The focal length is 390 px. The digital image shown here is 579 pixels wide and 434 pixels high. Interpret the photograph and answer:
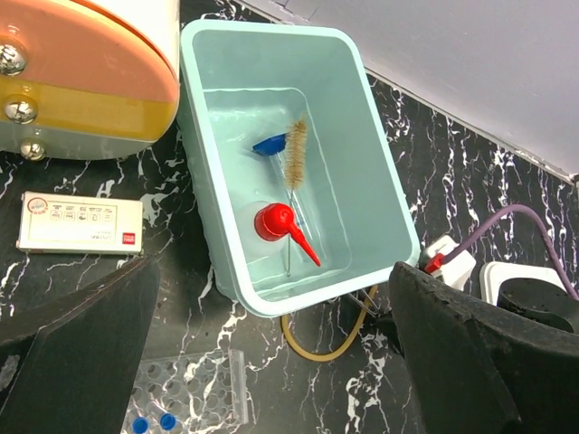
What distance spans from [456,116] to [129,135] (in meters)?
0.617

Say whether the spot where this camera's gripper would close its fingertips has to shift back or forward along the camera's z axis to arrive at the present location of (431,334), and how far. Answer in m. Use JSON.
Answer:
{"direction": "back", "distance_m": 0.039}

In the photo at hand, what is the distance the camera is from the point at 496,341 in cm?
7.9

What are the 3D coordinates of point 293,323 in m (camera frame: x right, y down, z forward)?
(0.005, 0.136, 0.499)

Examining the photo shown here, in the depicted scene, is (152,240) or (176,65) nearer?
(176,65)

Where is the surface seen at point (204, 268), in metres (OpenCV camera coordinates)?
(-0.102, 0.062, 0.465)

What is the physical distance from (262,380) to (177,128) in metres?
0.327

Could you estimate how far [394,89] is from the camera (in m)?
0.693

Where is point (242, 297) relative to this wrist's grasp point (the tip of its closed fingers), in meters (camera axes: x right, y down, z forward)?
(-0.033, 0.048, 0.180)

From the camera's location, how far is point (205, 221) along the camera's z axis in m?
0.453

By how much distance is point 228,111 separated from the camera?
52.2 centimetres

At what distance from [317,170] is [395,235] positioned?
0.154 meters

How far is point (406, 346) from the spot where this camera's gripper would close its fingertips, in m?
0.055

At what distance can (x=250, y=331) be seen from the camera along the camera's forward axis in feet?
1.543

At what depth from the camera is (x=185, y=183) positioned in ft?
1.573

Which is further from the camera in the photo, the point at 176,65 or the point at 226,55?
the point at 226,55

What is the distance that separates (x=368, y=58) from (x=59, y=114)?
1.703 ft

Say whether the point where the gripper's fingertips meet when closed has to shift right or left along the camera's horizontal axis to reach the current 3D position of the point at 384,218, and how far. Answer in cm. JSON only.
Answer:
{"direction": "right", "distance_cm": 11.7}

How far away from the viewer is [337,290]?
36.7 centimetres

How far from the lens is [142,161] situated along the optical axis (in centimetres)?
46.3

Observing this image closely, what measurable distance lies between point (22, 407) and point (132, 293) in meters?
0.055

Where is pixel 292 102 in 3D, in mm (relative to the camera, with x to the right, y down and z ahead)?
(4, -162, 555)

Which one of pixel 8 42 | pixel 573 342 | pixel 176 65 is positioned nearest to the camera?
pixel 573 342

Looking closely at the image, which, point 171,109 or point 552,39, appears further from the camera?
point 552,39

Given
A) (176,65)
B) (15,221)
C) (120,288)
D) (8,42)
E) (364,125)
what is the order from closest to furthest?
(120,288) < (8,42) < (176,65) < (15,221) < (364,125)

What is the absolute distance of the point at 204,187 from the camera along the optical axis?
16.59 inches

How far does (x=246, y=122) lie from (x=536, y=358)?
50.2cm
